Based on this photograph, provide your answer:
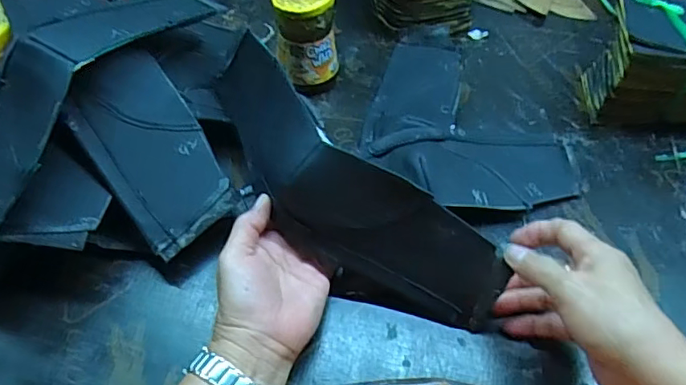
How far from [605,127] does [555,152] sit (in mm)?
74

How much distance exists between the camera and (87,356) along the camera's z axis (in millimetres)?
389

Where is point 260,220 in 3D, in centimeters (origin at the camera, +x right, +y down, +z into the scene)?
(-6.1, 2.0, 39.0)

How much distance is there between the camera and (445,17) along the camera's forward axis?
60.8 centimetres

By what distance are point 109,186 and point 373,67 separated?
0.313 m

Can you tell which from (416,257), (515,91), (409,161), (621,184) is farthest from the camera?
(515,91)

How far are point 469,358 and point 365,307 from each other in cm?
8.5

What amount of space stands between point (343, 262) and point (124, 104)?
216 millimetres

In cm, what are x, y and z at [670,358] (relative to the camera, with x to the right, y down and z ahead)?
(17.2, 8.7, 27.6)

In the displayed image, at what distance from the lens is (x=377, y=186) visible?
367 millimetres

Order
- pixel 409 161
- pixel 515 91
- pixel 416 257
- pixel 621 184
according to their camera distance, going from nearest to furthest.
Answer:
pixel 416 257 → pixel 409 161 → pixel 621 184 → pixel 515 91

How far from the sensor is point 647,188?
0.482 m

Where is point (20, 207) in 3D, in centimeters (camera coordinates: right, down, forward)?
(-22.7, 1.0, 37.1)

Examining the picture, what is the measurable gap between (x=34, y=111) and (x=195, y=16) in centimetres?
15.2

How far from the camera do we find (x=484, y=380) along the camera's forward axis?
14.71 inches

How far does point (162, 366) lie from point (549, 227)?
300 mm

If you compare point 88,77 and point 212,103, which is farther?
point 212,103

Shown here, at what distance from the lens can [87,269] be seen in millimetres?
426

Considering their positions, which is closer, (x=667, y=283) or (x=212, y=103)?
(x=667, y=283)

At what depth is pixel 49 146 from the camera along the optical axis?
385mm

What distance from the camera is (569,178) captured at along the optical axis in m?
0.484

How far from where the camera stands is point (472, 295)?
0.385m
